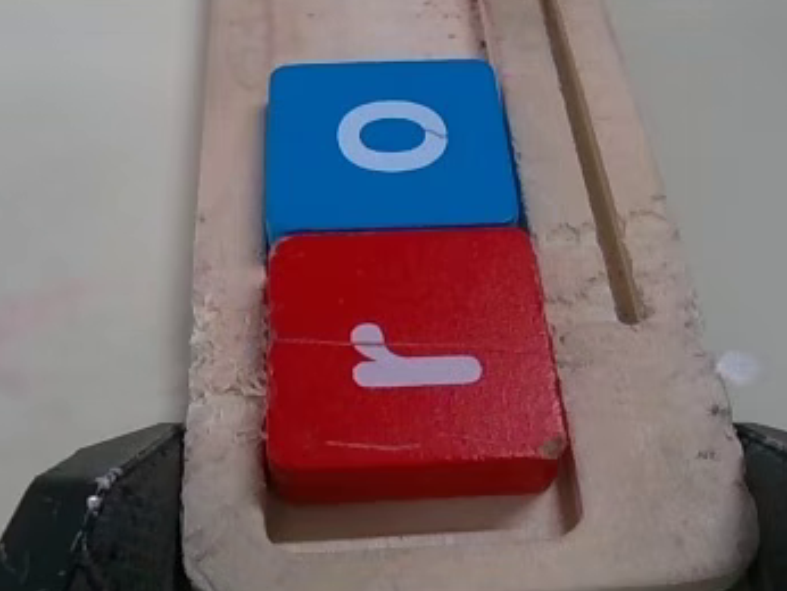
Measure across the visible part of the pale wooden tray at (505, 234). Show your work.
Actual size ~ 6.0 cm
Endpoints: (196, 234), (676, 234)
Size in the image = 676 - 196 = 480 px
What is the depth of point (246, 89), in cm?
12.4
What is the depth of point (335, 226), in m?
0.105
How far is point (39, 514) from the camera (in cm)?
7.7
